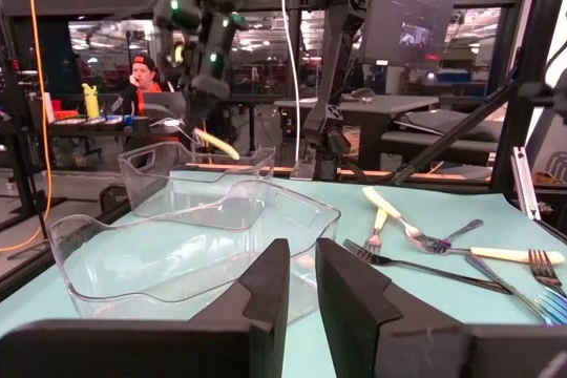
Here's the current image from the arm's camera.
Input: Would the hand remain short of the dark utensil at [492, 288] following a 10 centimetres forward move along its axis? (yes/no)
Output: yes
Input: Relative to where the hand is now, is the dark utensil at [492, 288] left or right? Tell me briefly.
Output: To reach the dark utensil at [492, 288], the hand has to go right.
